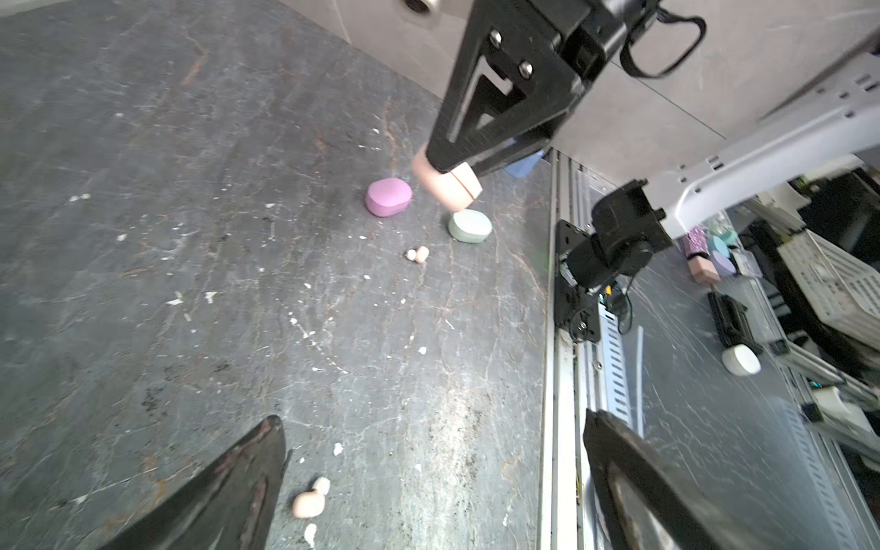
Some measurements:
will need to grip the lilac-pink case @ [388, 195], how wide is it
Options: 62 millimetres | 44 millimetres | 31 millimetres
62 millimetres
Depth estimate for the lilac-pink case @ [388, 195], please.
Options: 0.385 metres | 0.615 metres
0.385 metres
